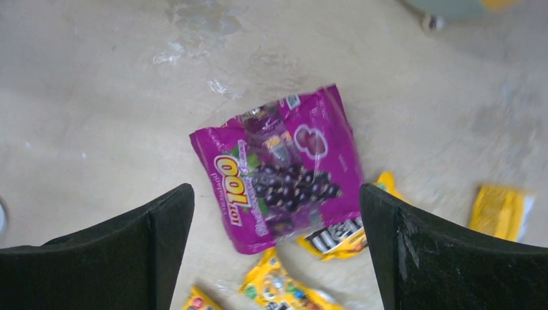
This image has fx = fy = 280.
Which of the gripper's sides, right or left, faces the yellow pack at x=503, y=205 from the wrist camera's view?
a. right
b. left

a

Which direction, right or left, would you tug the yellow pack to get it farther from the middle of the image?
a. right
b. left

a

